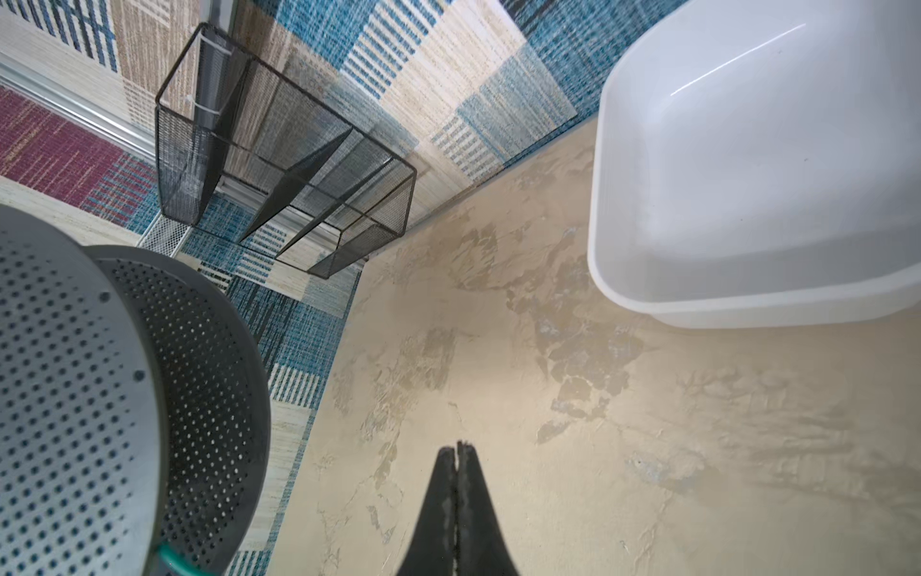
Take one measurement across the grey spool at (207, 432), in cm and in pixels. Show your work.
Physical size ~ 15.8 cm
Edges: (161, 255), (237, 548)
Apparent size = sqrt((237 - 161)**2 + (548 - 255)**2) = 303 px
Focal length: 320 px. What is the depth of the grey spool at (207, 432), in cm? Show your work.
Depth = focal length * physical size / apparent size = 320 * 15.8 / 303 = 16.7 cm
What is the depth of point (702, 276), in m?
0.232
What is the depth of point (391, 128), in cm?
51.8
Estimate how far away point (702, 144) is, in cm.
26.9
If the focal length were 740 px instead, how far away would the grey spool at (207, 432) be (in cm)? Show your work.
Depth = focal length * physical size / apparent size = 740 * 15.8 / 303 = 38.6 cm
